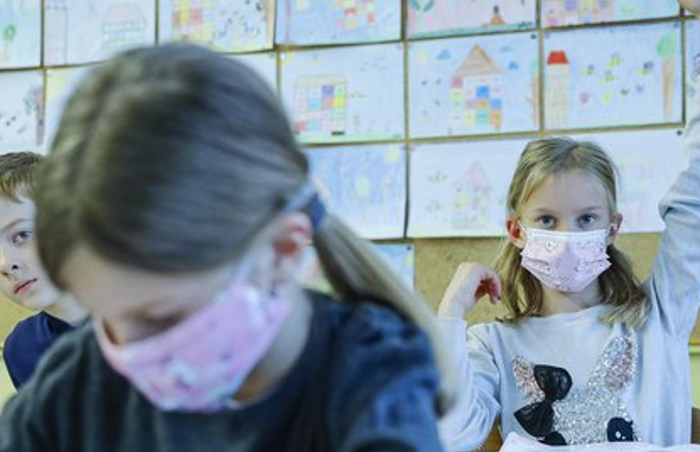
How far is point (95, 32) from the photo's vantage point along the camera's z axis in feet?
13.1

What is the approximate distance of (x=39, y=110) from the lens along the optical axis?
4.02 metres

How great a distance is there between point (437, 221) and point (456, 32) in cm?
55

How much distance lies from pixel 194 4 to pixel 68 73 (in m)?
0.48

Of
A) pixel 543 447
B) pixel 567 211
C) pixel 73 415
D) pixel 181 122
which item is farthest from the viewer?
pixel 567 211

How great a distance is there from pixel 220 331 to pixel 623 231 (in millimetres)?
2601

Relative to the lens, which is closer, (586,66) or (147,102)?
(147,102)

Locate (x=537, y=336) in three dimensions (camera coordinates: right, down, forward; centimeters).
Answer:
(37, 22, 246)

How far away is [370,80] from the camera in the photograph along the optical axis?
368cm

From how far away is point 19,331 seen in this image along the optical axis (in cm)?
251

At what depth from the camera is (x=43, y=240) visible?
958 mm

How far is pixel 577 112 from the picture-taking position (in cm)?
347

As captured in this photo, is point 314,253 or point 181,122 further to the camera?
point 314,253

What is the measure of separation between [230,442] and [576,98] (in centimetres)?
262

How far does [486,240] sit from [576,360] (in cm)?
118

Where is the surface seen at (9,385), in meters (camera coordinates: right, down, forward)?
(-1.08, 0.51, 4.00)

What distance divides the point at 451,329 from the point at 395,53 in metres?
1.55

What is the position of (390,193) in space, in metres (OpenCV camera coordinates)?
(0.12, -0.09, 3.62)

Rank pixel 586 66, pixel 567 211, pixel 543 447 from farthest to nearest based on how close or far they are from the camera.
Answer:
pixel 586 66 → pixel 567 211 → pixel 543 447

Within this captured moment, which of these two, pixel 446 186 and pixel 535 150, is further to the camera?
pixel 446 186

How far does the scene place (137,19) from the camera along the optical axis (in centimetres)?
396

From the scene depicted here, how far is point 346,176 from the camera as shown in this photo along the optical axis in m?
3.68

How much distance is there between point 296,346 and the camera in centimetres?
103
